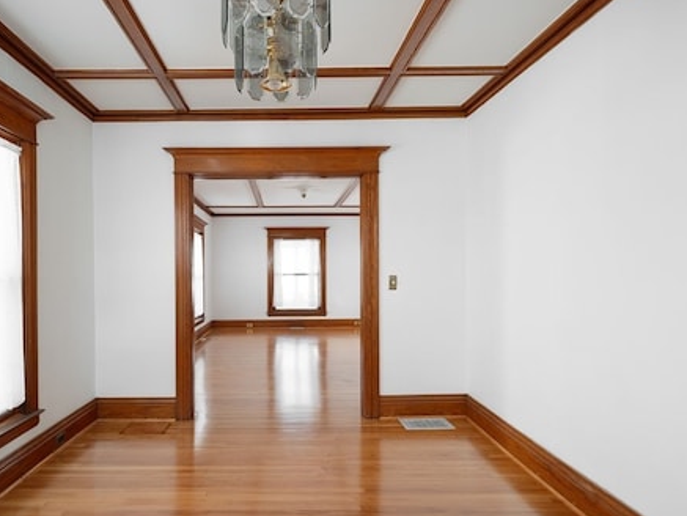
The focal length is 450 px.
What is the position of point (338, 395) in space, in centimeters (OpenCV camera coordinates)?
(-7, 142, 458)

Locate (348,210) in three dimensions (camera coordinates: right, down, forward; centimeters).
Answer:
(6, -103, 985)

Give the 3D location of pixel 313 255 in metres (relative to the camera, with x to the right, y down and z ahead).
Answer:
(-0.73, -0.04, 10.26)

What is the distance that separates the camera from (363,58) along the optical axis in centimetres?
299

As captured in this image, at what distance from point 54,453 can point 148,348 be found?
1064 millimetres

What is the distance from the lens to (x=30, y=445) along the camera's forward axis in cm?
263

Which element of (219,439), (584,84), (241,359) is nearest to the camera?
(584,84)

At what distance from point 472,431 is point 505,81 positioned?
2.65 m

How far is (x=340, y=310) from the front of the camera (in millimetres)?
10188

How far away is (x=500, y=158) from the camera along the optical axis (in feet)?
11.3

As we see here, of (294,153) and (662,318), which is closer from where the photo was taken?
(662,318)

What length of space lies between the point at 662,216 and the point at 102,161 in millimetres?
3876

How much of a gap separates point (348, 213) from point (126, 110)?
264 inches

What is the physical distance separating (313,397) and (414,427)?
121cm

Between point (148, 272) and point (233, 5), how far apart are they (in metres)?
2.69

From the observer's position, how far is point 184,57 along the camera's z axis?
2805 millimetres

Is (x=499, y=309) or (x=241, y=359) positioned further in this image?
(x=241, y=359)

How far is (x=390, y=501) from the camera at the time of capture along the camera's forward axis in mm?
2490

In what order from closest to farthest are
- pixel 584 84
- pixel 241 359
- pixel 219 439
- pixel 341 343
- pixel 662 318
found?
pixel 662 318, pixel 584 84, pixel 219 439, pixel 241 359, pixel 341 343

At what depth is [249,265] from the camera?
997 centimetres

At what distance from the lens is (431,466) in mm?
2973

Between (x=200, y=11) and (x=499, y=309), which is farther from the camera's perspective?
(x=499, y=309)

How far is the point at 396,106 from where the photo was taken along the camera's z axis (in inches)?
153
